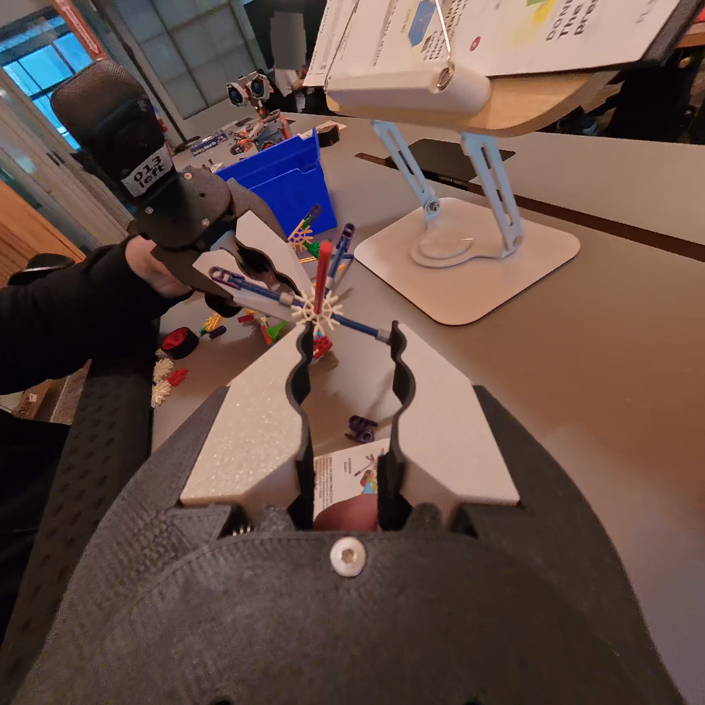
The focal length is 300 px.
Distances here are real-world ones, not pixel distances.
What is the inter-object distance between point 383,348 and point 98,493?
0.285m

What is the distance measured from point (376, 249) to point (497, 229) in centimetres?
14.9

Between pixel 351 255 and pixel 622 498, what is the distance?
362mm

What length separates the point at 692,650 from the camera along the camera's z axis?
0.412ft

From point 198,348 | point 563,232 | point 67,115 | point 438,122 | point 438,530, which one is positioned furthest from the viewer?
point 198,348

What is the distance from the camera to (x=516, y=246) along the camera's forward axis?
0.296 meters

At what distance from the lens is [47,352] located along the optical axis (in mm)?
358

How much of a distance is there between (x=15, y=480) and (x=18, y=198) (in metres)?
0.698

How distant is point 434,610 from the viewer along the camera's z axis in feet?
0.143

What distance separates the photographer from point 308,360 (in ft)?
0.417

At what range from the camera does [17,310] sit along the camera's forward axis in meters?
0.337

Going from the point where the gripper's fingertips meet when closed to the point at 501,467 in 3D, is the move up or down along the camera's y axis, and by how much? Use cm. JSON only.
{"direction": "down", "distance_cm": 4.2}

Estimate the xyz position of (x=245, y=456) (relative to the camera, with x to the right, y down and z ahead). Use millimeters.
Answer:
(-25, 25, 70)

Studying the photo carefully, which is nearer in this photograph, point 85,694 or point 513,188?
point 85,694

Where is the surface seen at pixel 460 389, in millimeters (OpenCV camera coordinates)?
(33, 11, 91)

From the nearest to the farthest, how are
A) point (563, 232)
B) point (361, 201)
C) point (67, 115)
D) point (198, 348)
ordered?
point (67, 115) → point (563, 232) → point (198, 348) → point (361, 201)

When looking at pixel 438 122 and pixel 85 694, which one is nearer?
pixel 85 694

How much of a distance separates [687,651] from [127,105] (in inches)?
14.45

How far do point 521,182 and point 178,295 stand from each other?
1.511ft

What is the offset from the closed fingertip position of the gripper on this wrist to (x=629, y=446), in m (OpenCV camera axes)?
(0.166, 0.071, 0.025)

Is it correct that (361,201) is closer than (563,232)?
No

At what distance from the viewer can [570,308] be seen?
0.252 m

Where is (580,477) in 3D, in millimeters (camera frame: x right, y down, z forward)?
(135, 74, 176)

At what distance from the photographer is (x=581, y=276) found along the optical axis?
26.8 centimetres

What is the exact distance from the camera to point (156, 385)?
362 millimetres

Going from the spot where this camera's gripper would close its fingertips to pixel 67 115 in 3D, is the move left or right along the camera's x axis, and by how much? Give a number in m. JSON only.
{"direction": "left", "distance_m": 0.141}

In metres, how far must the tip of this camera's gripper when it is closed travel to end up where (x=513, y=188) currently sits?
0.385
